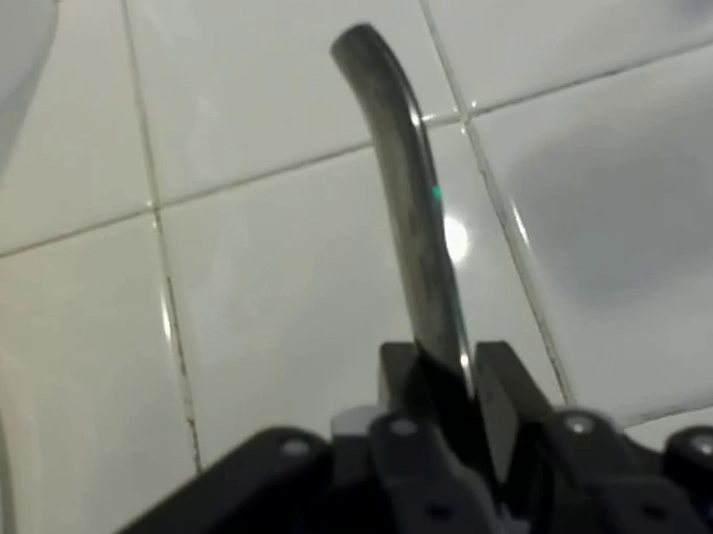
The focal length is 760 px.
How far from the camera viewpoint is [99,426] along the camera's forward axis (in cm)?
23.8

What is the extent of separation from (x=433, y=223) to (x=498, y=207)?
0.297 ft

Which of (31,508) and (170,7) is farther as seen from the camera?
(170,7)

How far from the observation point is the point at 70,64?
0.302 m

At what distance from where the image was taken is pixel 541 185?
0.250m

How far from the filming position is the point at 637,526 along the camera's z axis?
3.73 inches

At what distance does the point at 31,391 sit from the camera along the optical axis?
0.247 metres

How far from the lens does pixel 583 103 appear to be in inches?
10.22

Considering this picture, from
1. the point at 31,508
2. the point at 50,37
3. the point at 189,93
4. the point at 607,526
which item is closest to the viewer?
the point at 607,526

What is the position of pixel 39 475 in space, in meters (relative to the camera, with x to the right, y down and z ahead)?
(-0.101, 0.067, 0.235)

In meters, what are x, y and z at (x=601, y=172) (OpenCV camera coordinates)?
(0.077, -0.030, 0.249)

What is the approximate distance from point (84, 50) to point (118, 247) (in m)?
0.093

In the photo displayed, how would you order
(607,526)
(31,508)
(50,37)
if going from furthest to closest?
(50,37)
(31,508)
(607,526)

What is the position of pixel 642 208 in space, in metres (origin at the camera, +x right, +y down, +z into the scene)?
(0.088, -0.018, 0.242)

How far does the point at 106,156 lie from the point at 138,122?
1.8 cm

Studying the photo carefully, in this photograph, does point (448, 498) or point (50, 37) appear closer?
point (448, 498)

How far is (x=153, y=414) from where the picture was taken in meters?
0.238

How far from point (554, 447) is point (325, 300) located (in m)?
0.131

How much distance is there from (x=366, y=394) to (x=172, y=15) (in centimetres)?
17.5

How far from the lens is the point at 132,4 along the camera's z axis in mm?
310

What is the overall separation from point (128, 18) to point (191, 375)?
15.6cm

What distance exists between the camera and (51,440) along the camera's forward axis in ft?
0.783

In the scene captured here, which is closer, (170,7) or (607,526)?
(607,526)
